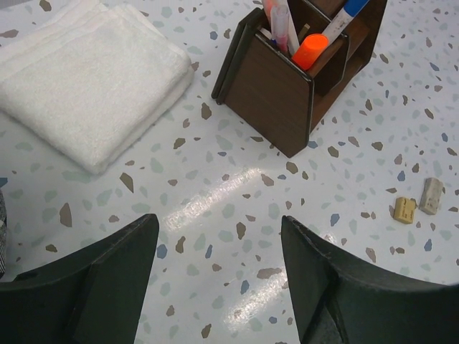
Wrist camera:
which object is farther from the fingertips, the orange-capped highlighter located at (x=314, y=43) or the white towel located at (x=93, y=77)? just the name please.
The white towel
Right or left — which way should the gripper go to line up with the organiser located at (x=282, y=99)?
Right
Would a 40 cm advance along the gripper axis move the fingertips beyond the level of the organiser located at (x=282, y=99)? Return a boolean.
True
